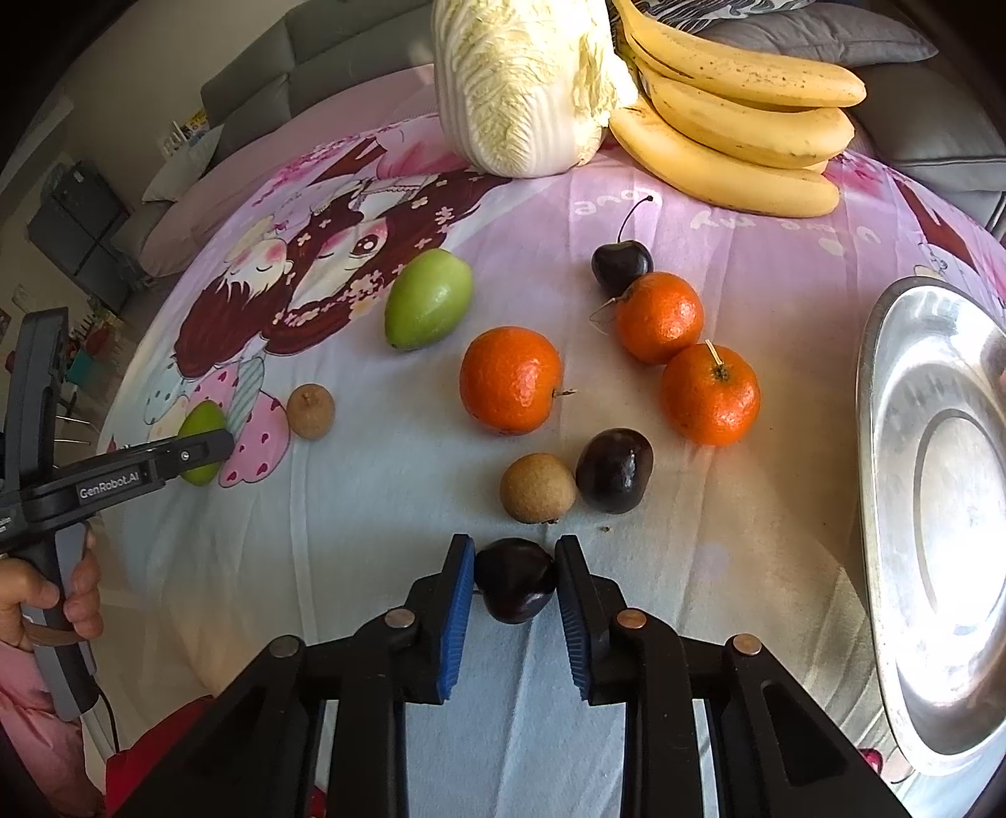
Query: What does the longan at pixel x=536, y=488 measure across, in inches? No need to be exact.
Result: 1 in
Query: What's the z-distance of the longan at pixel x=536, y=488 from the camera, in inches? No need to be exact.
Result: 5 in
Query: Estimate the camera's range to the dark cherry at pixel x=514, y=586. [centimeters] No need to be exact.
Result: 11 cm
